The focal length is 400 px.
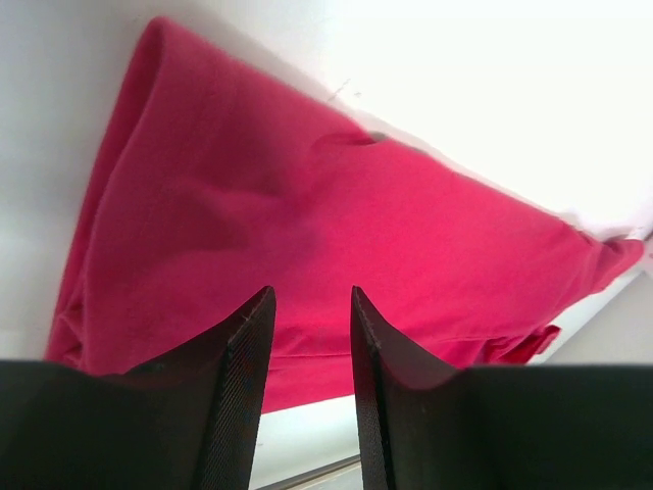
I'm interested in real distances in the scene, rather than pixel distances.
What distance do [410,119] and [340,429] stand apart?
310 mm

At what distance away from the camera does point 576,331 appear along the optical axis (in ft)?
2.540

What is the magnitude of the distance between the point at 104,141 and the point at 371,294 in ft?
0.495

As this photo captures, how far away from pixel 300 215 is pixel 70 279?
0.080 meters

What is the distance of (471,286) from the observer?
28.7 cm

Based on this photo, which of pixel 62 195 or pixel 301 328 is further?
pixel 301 328

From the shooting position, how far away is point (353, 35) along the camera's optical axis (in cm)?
12.7

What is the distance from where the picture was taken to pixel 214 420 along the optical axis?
7.0 centimetres

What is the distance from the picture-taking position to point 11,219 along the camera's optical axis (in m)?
0.108

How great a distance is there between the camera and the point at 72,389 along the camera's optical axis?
37 mm

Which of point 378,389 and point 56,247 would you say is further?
point 56,247

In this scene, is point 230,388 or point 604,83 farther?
point 604,83

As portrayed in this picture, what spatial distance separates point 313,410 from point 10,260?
24.7 centimetres

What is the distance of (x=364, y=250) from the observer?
0.194 meters

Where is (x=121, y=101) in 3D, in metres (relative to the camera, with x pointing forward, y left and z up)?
(0.100, 0.051, 0.037)

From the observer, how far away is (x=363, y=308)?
119 mm

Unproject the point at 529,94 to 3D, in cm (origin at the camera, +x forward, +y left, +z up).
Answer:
(19.6, -10.0, 7.6)

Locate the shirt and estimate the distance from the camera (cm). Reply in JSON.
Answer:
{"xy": [306, 204], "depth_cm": 15.5}
